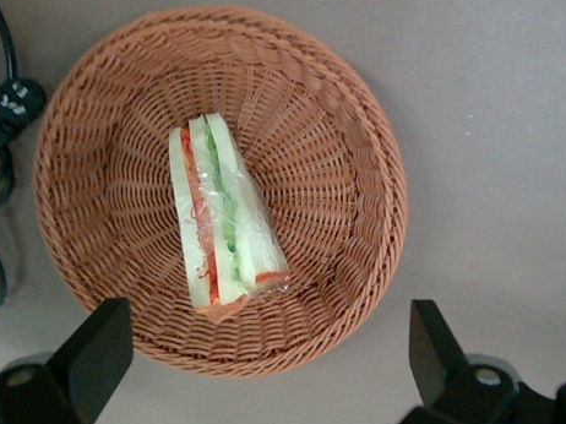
1. State whether the sandwich at [222, 217] appears left or right of the gripper.
Left
2. Ignoring left-right and up-down, how far ahead of the fingers along the gripper's pointing direction is the sandwich at [222, 217]? In m, please. No need to be exact.
Around 0.16m
